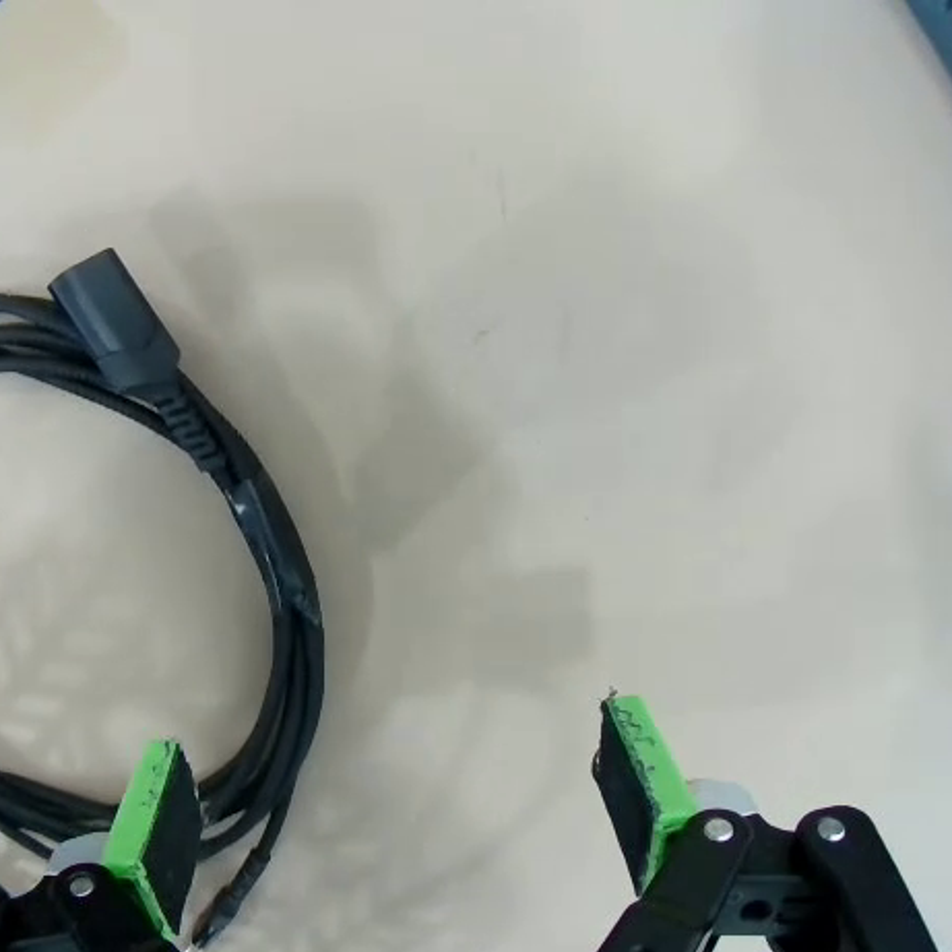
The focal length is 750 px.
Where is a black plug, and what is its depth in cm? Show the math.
Location: (110, 341)
Endpoints: (87, 350), (152, 308)
Size in the image = sqrt((152 - 87)^2 + (350 - 308)^2) = 77 px
Real size: about 1.7 cm
Distance = focal length * real size / size in the image = 750 * 1.7 / 77 = 16.6 cm
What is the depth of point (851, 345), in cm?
18.7
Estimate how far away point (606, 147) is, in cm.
17.0
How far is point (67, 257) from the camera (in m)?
0.168
